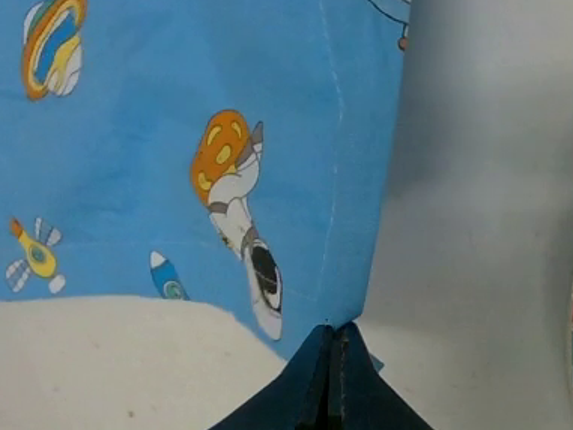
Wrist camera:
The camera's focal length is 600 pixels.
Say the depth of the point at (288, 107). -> 205mm
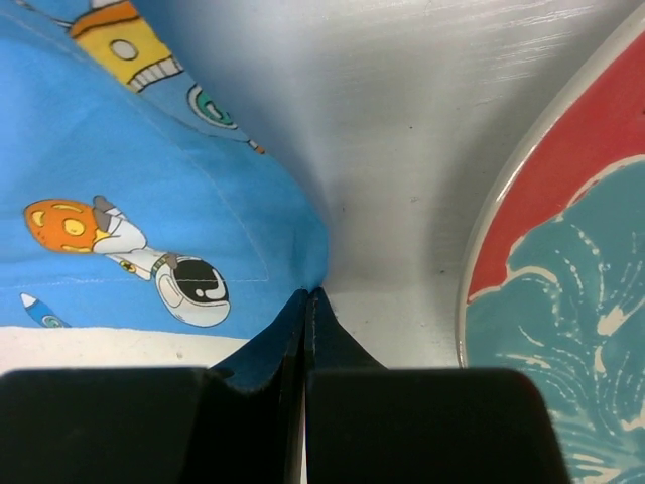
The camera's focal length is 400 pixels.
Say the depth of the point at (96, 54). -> 112mm
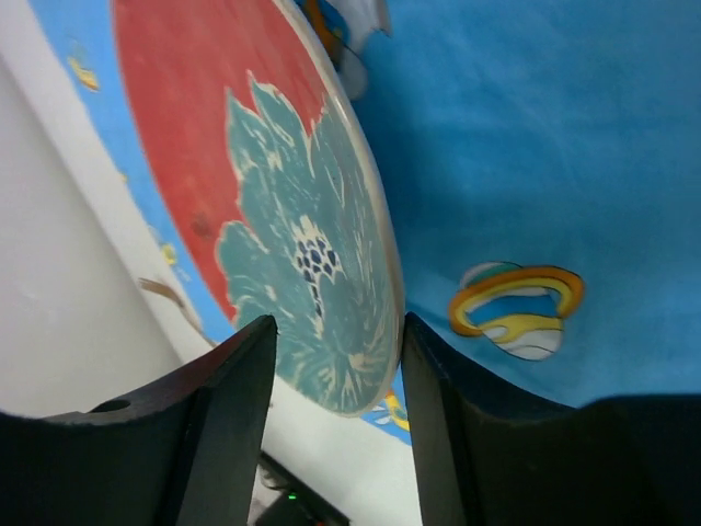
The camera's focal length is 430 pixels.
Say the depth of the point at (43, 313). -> 582mm
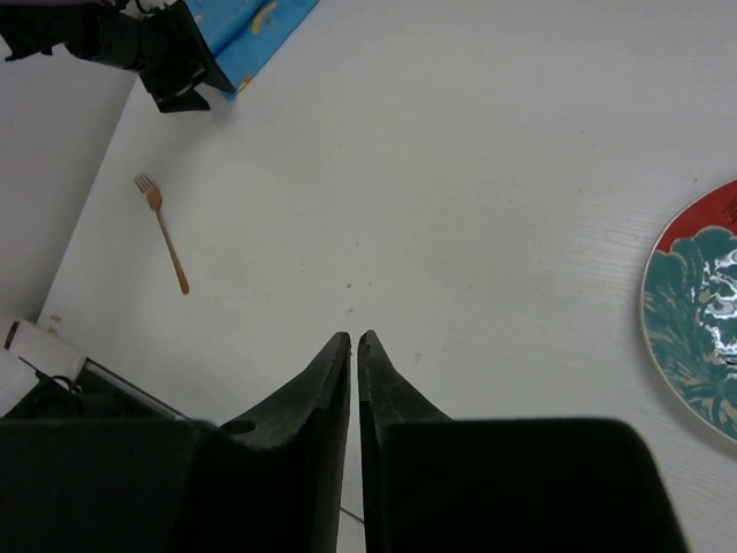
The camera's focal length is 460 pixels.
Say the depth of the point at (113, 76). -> 756mm
